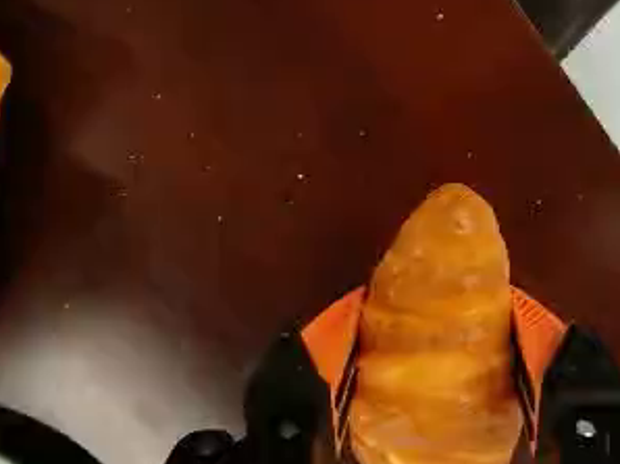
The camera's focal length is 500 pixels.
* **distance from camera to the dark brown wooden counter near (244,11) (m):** 0.259
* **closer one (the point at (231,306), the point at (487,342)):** point at (487,342)
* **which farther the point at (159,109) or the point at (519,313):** point at (159,109)
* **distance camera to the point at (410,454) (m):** 0.159
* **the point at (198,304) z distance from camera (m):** 0.305
